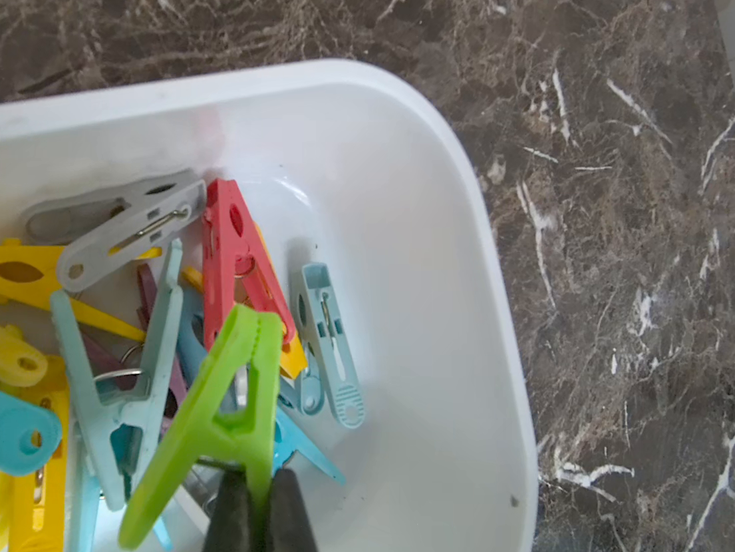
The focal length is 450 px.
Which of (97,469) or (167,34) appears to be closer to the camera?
(97,469)

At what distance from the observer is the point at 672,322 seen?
0.375 meters

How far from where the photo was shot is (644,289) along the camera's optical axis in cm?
35.1

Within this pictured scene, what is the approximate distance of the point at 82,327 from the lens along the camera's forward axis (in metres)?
0.120

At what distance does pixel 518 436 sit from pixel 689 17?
1.248 ft

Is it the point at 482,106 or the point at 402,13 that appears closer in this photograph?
the point at 402,13

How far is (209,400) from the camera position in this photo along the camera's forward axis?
0.079m

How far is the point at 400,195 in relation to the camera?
0.153 metres

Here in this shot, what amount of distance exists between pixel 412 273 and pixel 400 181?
0.033 m

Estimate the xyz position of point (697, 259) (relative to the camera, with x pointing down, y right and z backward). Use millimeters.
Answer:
(-14, 233, -400)

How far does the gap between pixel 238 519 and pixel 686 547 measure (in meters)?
0.408

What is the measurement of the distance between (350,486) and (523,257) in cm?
15.1

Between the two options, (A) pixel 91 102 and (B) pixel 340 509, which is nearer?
(A) pixel 91 102

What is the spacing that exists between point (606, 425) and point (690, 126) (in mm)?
223

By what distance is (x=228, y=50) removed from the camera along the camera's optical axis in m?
0.158

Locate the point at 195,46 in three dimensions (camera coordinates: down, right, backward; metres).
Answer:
(-0.079, -0.063, -0.150)

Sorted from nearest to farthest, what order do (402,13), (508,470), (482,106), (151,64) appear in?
(151,64), (508,470), (402,13), (482,106)

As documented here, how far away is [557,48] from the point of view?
29.1cm

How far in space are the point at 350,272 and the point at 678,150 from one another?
309 millimetres

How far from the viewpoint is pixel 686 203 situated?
0.390 m

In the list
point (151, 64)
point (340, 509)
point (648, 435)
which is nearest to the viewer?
point (151, 64)

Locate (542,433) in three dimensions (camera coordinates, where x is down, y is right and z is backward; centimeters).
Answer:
(7.9, 9.0, -28.3)

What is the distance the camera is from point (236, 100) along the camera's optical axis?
93 mm
